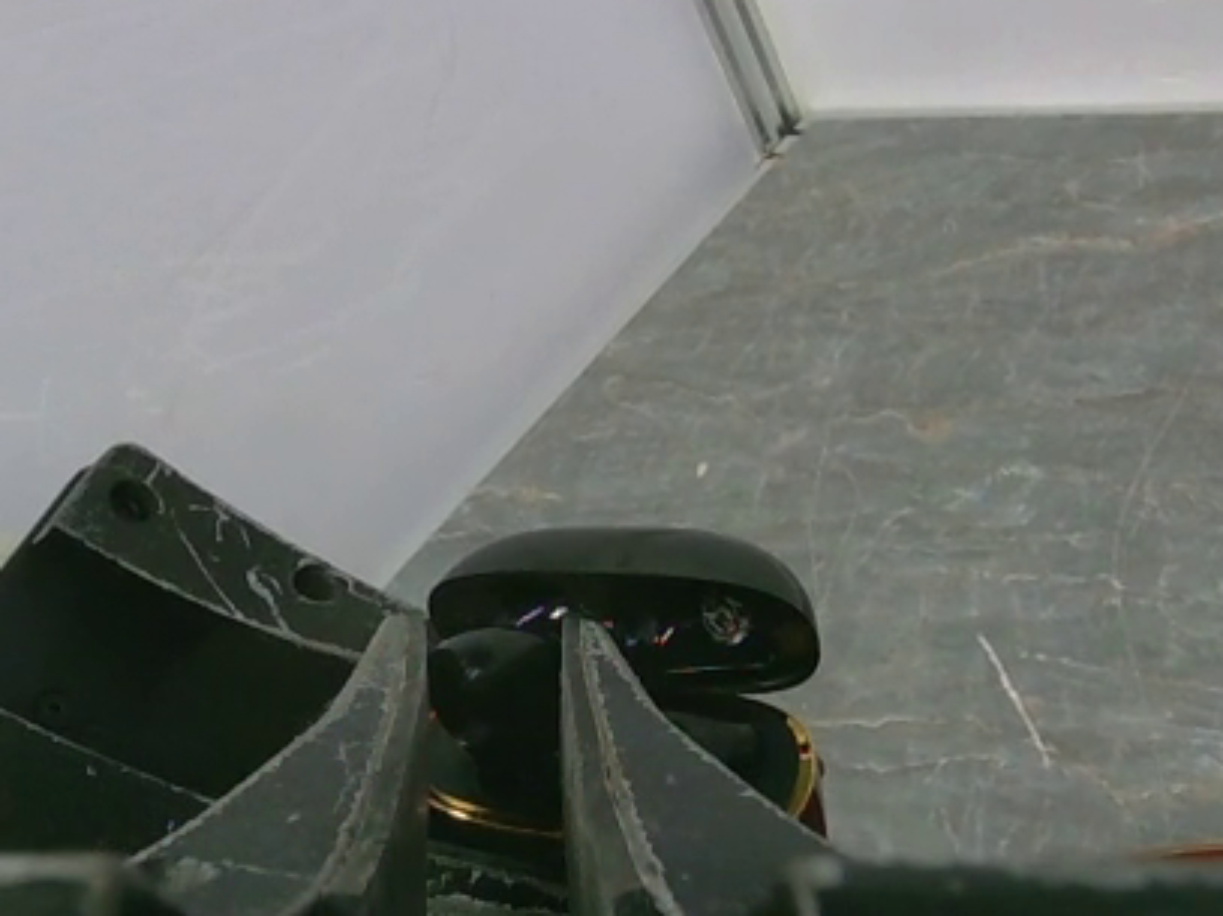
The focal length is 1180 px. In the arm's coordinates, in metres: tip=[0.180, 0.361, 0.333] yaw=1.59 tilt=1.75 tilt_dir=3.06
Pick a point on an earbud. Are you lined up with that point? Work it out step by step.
Earbud: pixel (479, 674)
Going straight down, the gripper lands at: (505, 653)
Error right in the picture ~ -0.003 m
Error up in the picture ~ -0.002 m
Picture right, in the arm's axes = (cos(yaw), sin(yaw)) = (cos(1.59), sin(1.59)) = (-0.019, 1.000)
Picture up, in the arm's axes = (-sin(yaw), cos(yaw)) = (-1.000, -0.019)
Move = error right * picture right + error up * picture up = -0.003 * (-0.019, 1.000) + (-0.002) * (-1.000, -0.019) = (0.002, -0.003) m
New position = tip + move = (0.180, 0.361) + (0.002, -0.003) = (0.182, 0.358) m
Distance to move = sqrt(0.002**2 + (-0.003)**2) = 0.004 m
Lined up (within 0.02 m)? 0.004 < 0.02, so yes
